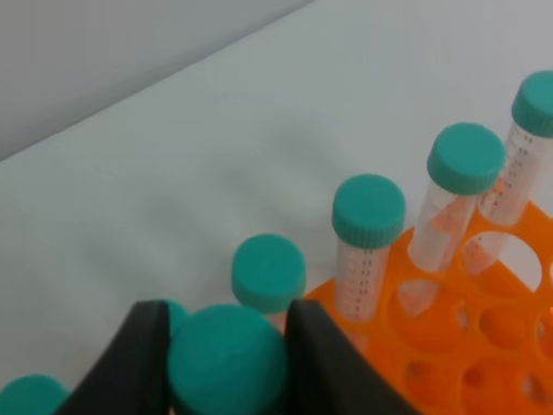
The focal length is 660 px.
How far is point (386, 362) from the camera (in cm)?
25.4
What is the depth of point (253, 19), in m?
0.454
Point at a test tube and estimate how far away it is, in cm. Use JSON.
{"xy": [467, 155], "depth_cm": 20.5}
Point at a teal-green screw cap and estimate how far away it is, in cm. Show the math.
Location: (370, 202)
Endpoints: (369, 174), (369, 248)
Apparent size = 248 − 174 = 74 px
Physical size ≈ 2.3 cm
Depth = focal length × physical size / apparent size = 660 × 2.3 / 74 = 20.5 cm
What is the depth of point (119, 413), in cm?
8.4
